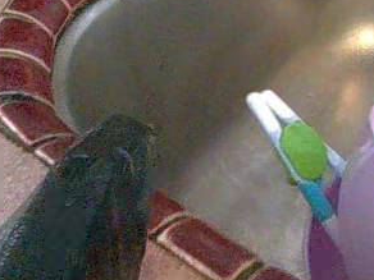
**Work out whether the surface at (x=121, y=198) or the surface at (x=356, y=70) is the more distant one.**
the surface at (x=356, y=70)

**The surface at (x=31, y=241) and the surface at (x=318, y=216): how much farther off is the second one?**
Estimated 162 mm.

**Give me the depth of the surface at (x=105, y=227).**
Roughly 74 mm from the viewpoint.

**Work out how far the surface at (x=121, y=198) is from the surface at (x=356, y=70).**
301 mm or so.

